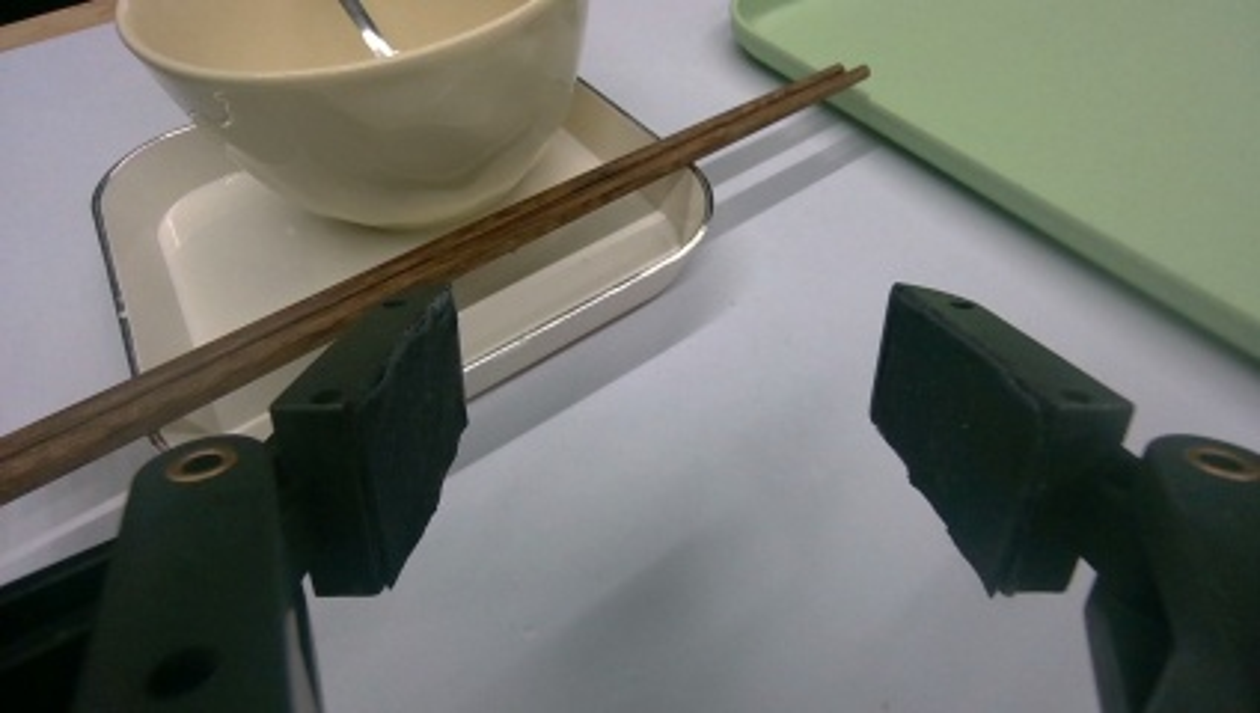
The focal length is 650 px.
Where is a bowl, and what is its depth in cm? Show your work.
Pixel: (396, 141)
Opposite edges: (188, 114), (566, 114)
Span in the image = 566 - 188 = 378 px
Actual span ≈ 9.3 cm
Distance from the camera = focal length × actual span / span in the image = 650 × 9.3 / 378 = 16.0 cm
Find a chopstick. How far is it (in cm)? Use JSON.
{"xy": [117, 417], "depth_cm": 13.1}
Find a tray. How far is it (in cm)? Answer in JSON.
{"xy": [215, 254], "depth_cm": 20.0}
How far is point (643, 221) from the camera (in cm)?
19.9
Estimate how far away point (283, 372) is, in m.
0.167
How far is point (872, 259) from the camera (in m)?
0.187
